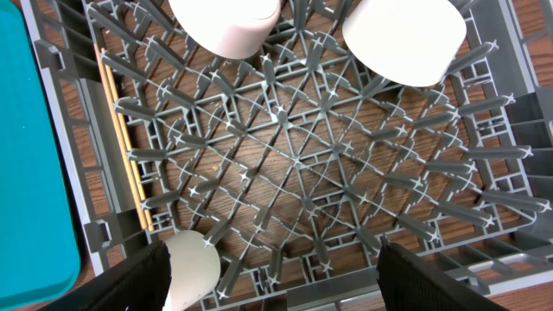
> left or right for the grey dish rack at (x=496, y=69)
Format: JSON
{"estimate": "right"}
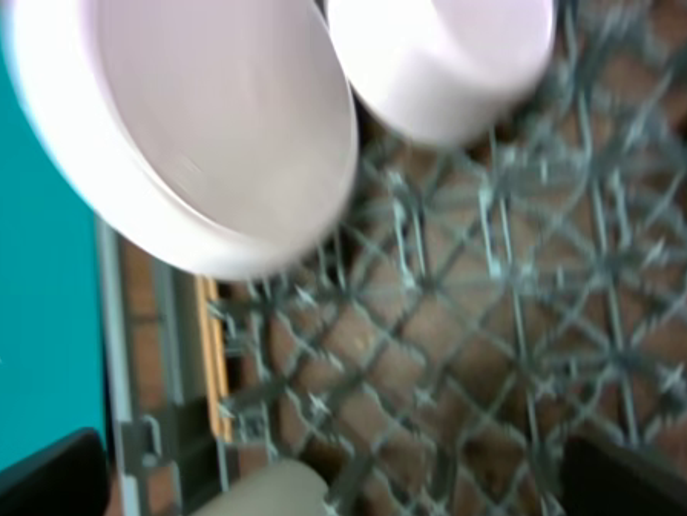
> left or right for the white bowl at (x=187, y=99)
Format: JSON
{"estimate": "left"}
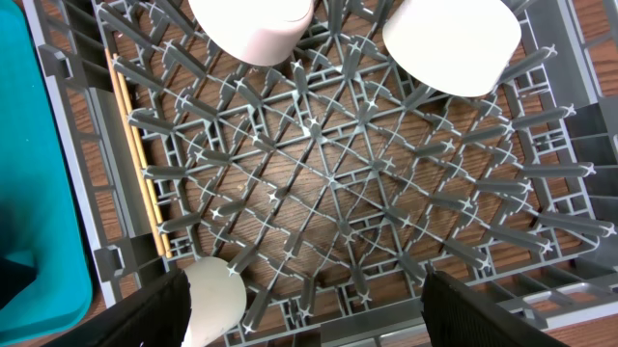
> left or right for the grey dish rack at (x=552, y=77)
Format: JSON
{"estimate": "right"}
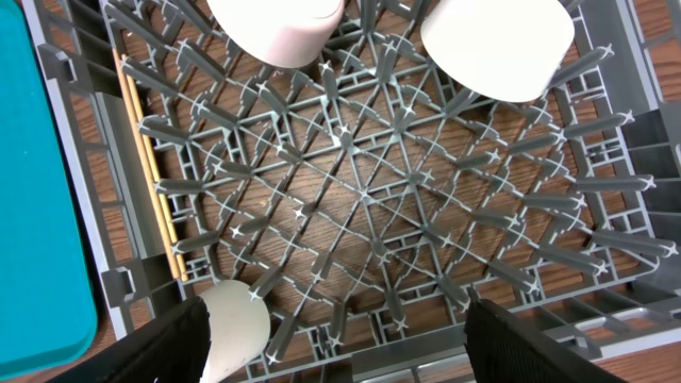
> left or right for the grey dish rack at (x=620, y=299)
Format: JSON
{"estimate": "right"}
